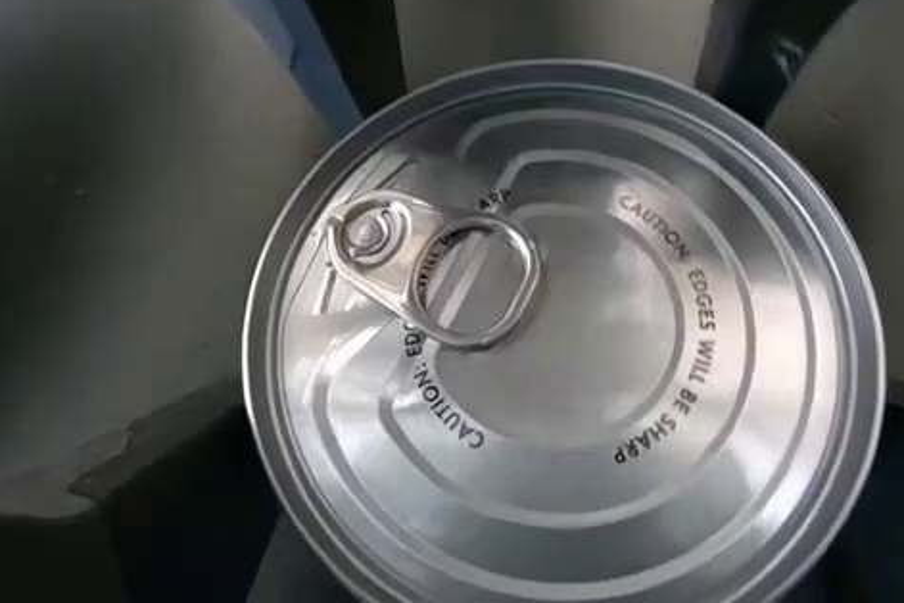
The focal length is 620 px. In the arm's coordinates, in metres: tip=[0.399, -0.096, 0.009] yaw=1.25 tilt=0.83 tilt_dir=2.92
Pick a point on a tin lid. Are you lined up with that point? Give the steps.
Tin lid: pixel (586, 436)
Spot straight below the gripper: (552, 372)
Error right in the picture: about 0.004 m
Error up in the picture: about -0.016 m
Picture right, in the arm's axes = (cos(yaw), sin(yaw)) = (cos(1.25), sin(1.25)) = (0.315, 0.949)
Picture up, in the arm's axes = (-sin(yaw), cos(yaw)) = (-0.949, 0.315)
Move = error right * picture right + error up * picture up = 0.004 * (0.315, 0.949) + (-0.016) * (-0.949, 0.315) = (0.016, -0.001) m
Target = tip + move = (0.399, -0.096) + (0.016, -0.001) = (0.415, -0.097) m
Length of the move = sqrt(0.016^2 + (-0.001)^2) = 0.016 m
Lined up (within 0.02 m)? 0.016 < 0.02, so yes
